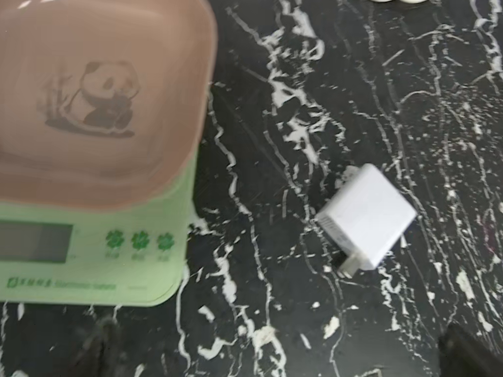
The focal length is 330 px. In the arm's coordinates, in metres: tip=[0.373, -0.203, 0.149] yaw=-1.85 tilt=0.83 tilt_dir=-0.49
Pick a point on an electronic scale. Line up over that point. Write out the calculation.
Electronic scale: at (62, 261)
Spot straight below the gripper: (234, 307)
Offset right in the image ≈ -0.102 m
Offset up in the image ≈ 0.027 m
Image right, in the arm's axes = (cos(yaw), sin(yaw)) = (cos(-1.85), sin(-1.85)) = (-0.276, -0.961)
Image up, in the arm's axes = (-sin(yaw), cos(yaw)) = (0.961, -0.276)
Move = offset right · image right + offset up · image up = -0.102 · (-0.276, -0.961) + 0.027 · (0.961, -0.276) = (0.054, 0.091) m
Goal = tip + move = (0.373, -0.203) + (0.054, 0.091) = (0.427, -0.112) m
Length of the move = √(0.054² + 0.091²) = 0.106 m
Lined up already (within 0.02 m)? 0.106 ≥ 0.02, so no
